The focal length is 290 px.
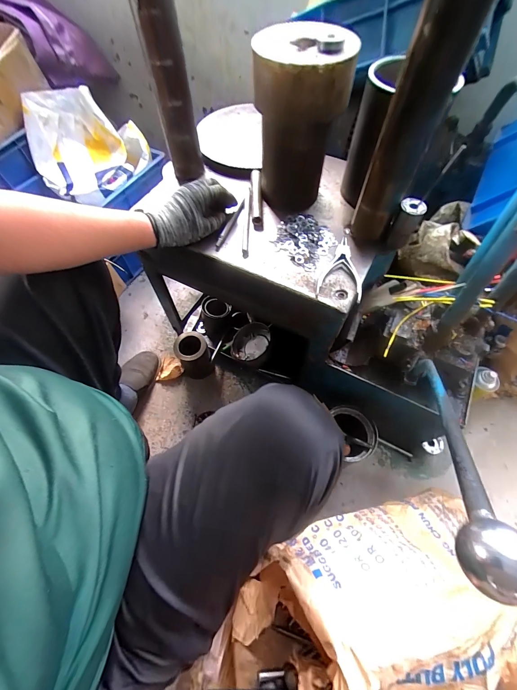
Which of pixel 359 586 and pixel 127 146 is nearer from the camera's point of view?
pixel 359 586

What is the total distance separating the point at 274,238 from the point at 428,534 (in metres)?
0.62

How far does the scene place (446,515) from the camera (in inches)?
22.84

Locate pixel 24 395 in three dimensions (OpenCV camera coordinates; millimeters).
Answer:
(-228, 49, 285)

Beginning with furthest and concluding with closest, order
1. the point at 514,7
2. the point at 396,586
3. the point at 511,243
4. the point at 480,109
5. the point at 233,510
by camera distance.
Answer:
the point at 480,109 > the point at 514,7 > the point at 396,586 > the point at 511,243 > the point at 233,510

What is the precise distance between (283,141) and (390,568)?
2.394 feet

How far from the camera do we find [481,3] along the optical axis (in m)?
0.27

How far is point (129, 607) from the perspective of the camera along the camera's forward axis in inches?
11.45

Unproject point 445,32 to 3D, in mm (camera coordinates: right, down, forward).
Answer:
(187, -314, 292)

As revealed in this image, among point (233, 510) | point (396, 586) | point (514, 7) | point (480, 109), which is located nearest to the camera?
point (233, 510)

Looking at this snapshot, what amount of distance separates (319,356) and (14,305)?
1.720ft

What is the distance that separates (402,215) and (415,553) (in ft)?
1.83

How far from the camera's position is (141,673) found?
30.2 centimetres

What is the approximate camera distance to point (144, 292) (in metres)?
1.03

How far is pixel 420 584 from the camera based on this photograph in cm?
43.8

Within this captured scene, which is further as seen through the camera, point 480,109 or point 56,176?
point 56,176

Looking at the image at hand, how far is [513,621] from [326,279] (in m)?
0.57

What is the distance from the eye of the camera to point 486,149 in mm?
651

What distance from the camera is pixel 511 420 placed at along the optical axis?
2.605 feet

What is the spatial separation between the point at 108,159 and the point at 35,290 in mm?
777

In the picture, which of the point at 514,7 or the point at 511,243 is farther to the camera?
the point at 514,7

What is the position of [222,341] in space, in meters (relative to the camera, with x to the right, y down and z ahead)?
(-0.110, -0.012, 0.883)

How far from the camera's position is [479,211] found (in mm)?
589
